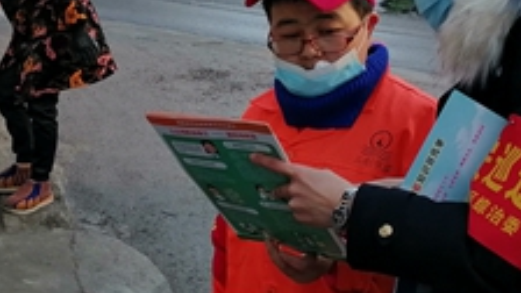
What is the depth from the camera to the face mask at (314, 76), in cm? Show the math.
Edge pixels: (274, 79), (363, 70)
Physical size parallel to the image plane ≈ 13.8 cm
Size in the image = √((363 − 274)² + (79 − 70)²) = 89 px
Focal length ≈ 1120 px
Distance = focal length × physical size / size in the image = 1120 × 13.8 / 89 = 173.7 cm
